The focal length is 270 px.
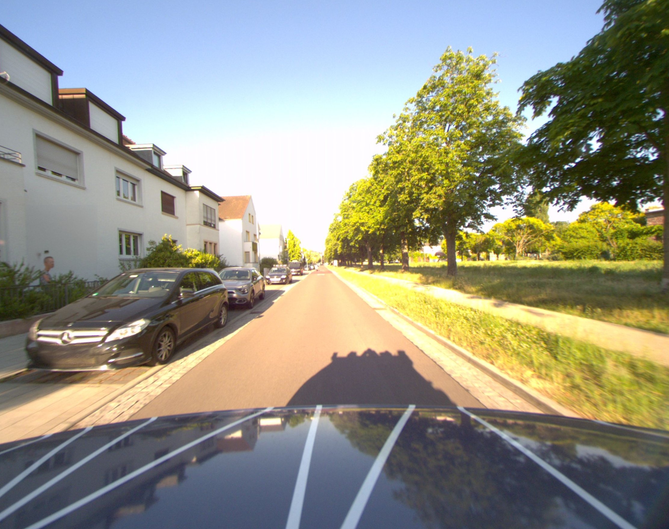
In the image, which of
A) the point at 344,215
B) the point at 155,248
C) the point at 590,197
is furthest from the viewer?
the point at 344,215

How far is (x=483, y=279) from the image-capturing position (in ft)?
47.4

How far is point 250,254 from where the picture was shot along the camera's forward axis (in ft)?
116

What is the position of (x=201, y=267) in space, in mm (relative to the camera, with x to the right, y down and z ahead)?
(-8507, 210, 16814)

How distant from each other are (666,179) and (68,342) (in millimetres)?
11871

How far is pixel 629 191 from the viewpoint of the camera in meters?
8.71

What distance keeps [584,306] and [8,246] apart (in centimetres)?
1591

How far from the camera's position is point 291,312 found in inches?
384

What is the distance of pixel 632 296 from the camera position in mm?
7458

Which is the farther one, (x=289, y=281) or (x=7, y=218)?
(x=289, y=281)

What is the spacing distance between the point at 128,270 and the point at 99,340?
9924mm

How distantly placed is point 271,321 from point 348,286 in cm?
1028

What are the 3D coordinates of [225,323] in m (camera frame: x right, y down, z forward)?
(-2.99, 1.60, 7.21)

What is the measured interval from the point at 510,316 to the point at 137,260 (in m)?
17.3

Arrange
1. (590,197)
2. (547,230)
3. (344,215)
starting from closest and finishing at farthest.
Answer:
(590,197)
(344,215)
(547,230)

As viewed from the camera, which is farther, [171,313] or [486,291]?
[486,291]

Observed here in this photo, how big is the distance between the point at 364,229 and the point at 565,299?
23.2 metres

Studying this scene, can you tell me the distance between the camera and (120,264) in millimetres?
13130

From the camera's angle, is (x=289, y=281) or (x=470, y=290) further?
(x=289, y=281)

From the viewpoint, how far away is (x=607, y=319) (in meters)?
6.47

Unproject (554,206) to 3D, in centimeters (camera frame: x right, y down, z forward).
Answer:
(683, -180, 909)

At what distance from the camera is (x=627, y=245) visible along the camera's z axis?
29.9 metres

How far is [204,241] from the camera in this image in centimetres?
2067
